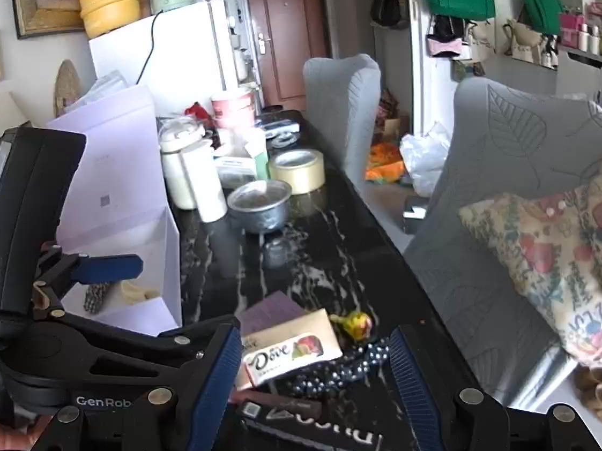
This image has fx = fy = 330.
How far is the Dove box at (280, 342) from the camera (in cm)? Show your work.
Real size ≈ 4.2 cm
Opposite edges: (275, 325), (290, 371)
Apparent size = sqrt((290 - 275)^2 + (371 - 325)^2) = 48 px
Depth = focal length * real size / apparent size = 330 * 4.2 / 48 = 28.9 cm
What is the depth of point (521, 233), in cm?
31.4
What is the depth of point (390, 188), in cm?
204.5
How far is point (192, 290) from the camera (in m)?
0.408
